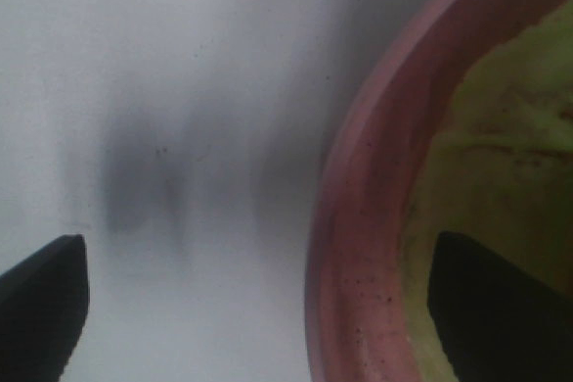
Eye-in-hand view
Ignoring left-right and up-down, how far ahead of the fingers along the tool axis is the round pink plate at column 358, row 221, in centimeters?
Roughly 0.9 cm ahead of the tips.
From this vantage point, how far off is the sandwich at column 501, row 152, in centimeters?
I'd say 11.7 cm.
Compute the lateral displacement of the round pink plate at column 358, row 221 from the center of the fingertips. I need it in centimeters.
2.6 cm right, approximately.
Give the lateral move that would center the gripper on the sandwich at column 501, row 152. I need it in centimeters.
About 5.8 cm right, I think.
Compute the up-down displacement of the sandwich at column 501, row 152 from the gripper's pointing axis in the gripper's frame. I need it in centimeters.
A correction of 2.8 cm up.
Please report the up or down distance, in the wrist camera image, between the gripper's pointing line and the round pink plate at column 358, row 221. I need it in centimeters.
Jog 0.8 cm up.
